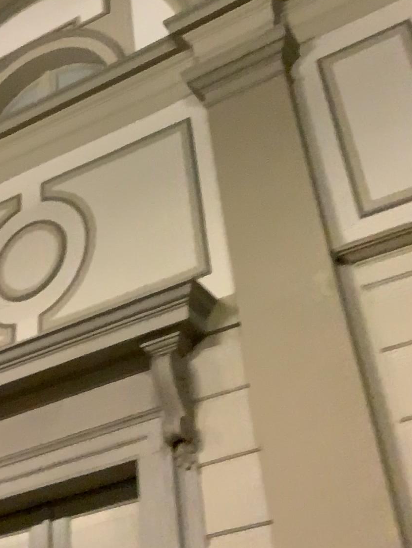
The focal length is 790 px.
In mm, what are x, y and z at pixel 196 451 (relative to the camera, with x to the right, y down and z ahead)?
(-51, 889, 4105)

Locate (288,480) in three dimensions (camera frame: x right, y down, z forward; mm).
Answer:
(372, 933, 3731)

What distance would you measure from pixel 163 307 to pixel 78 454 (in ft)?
3.18

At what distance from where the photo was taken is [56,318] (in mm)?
4995

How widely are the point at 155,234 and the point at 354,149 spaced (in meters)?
1.34

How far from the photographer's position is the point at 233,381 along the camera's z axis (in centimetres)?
421

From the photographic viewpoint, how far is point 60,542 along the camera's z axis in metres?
4.62

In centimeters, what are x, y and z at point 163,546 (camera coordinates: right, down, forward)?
(-22, 140, 423)

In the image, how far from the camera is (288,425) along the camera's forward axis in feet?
12.6

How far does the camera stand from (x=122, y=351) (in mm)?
4597

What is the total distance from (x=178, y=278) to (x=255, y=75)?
146cm

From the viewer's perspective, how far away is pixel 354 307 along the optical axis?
13.1ft

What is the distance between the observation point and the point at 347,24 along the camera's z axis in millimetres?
4882

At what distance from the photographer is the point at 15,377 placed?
15.3 ft

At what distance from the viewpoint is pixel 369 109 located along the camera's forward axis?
178 inches
